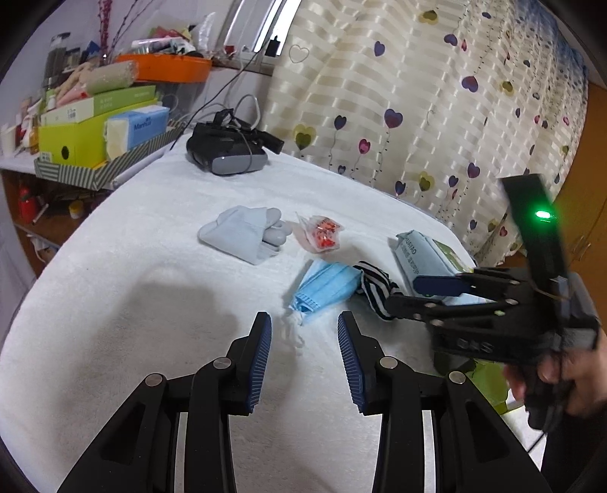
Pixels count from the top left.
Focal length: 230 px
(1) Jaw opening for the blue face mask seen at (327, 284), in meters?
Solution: 0.044
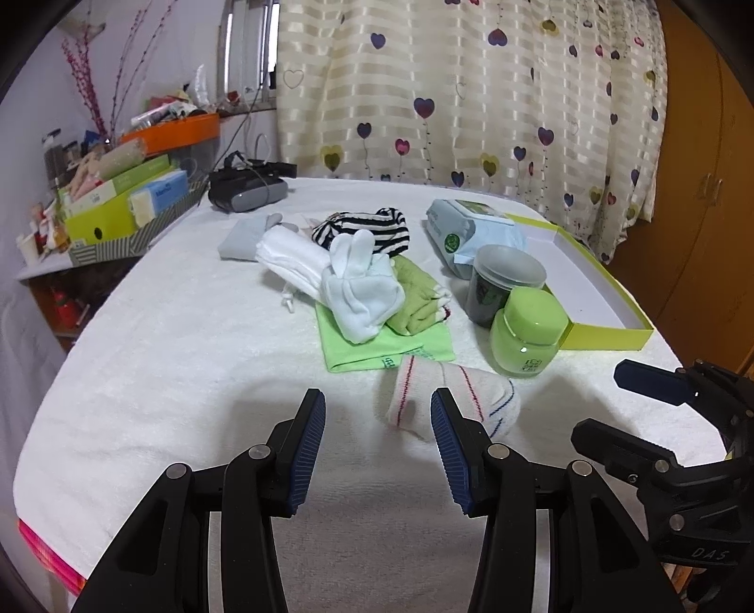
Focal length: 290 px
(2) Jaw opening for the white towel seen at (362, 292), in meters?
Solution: 0.056
